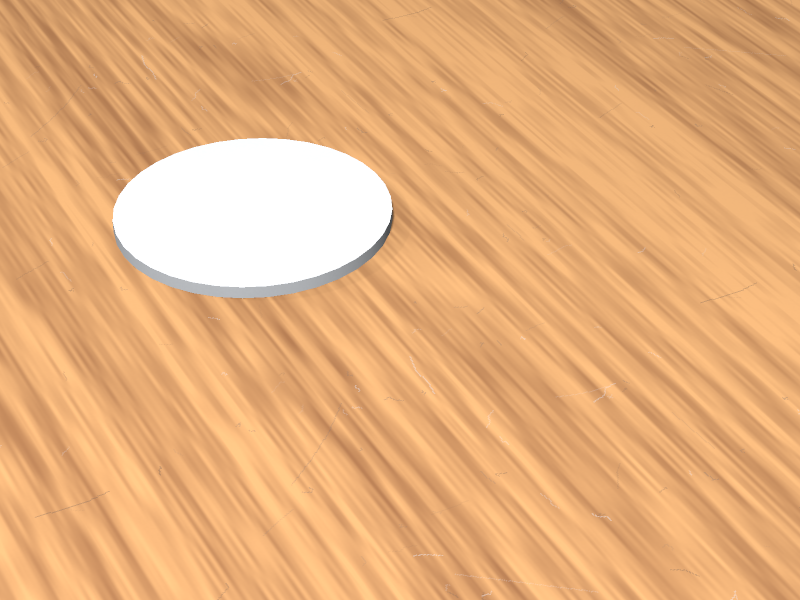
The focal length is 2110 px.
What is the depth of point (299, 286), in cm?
64.2
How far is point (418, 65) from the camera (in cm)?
76.1
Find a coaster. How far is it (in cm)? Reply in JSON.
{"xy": [252, 218], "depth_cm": 67.0}
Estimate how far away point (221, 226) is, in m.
0.666
